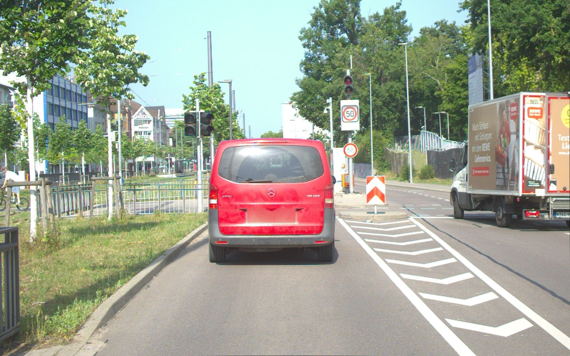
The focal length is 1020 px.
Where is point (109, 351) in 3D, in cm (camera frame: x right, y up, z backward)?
(-141, -143, -825)

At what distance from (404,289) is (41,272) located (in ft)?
16.4

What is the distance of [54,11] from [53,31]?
1.16ft

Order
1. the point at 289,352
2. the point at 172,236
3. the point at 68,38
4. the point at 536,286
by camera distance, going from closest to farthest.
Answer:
the point at 289,352
the point at 536,286
the point at 68,38
the point at 172,236

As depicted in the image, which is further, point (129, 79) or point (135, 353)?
point (129, 79)

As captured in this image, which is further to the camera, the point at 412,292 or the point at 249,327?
the point at 412,292

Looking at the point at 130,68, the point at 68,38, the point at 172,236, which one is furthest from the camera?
the point at 130,68

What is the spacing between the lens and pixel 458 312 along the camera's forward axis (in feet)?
33.3

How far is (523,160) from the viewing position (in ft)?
72.5

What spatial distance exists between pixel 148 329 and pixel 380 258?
706 cm

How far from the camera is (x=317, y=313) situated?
10220 millimetres

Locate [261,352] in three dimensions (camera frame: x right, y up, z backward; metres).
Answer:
(-0.18, -1.43, -8.24)

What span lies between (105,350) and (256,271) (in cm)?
575

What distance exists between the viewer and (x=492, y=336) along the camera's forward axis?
879cm

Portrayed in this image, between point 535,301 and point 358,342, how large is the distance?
122 inches

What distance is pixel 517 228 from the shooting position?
23.1 m

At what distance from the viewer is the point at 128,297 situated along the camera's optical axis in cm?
1067

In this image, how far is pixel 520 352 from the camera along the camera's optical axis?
8.01 metres

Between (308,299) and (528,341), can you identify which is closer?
(528,341)

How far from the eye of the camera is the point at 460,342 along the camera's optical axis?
8500 mm

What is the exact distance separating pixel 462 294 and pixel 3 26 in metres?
9.35

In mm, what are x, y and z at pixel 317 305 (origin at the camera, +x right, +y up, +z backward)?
(367, -1380, -10783)

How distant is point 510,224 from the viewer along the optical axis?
77.2ft
